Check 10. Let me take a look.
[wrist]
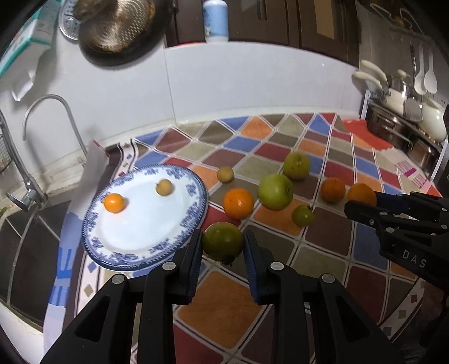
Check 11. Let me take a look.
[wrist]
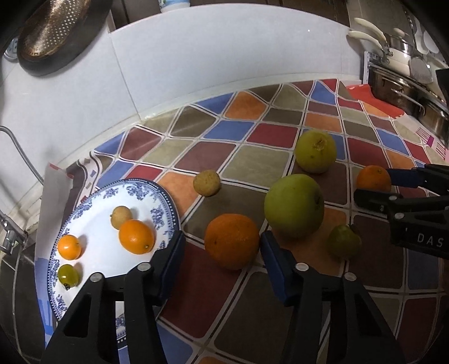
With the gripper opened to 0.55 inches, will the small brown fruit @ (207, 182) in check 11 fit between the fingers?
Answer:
No
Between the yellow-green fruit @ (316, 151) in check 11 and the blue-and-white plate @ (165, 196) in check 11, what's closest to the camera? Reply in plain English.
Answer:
Between the yellow-green fruit @ (316, 151) in check 11 and the blue-and-white plate @ (165, 196) in check 11, the one closer to the camera is the yellow-green fruit.
